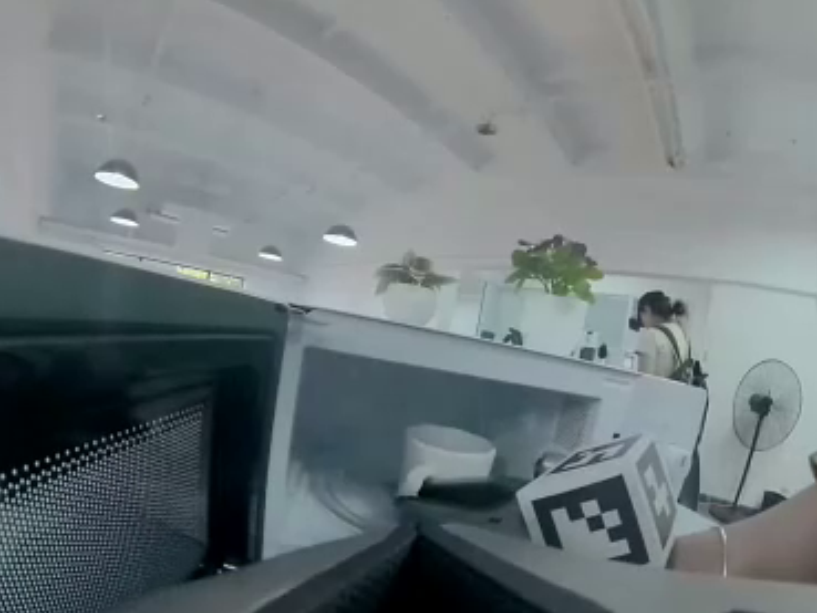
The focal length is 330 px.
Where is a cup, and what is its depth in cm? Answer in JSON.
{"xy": [450, 454], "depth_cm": 30.9}
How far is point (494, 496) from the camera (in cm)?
25.2
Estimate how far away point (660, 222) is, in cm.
295.3
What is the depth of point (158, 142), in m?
3.459
